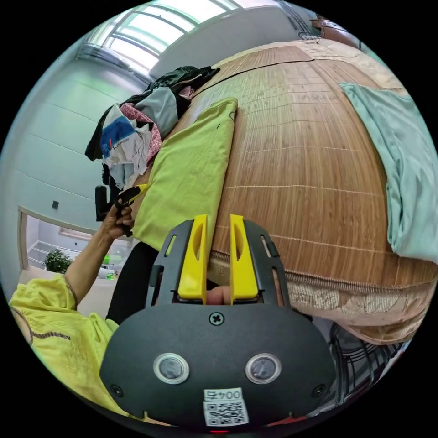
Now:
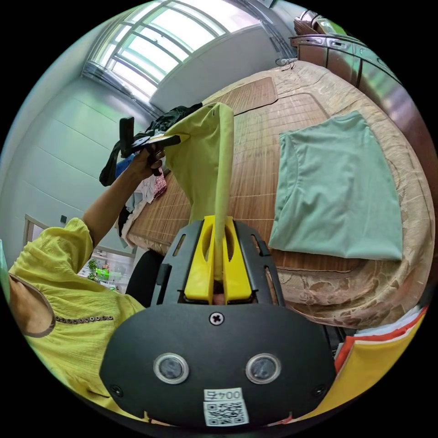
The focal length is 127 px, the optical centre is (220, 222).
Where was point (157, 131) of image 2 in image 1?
[155, 89]
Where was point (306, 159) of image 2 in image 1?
out of view
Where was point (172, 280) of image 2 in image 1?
on the gripper
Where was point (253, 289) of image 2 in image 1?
on the gripper
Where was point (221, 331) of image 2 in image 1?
on the gripper
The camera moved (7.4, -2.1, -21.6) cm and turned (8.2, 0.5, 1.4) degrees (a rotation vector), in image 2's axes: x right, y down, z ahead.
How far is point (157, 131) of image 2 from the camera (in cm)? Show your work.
Match in image 1: (155, 89)
Lens distortion: too large to triangulate
Estimated depth ≈ 78.1 cm
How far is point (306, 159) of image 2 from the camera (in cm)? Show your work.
Match in image 1: out of view, so can't triangulate
Estimated depth ≈ 27.3 cm
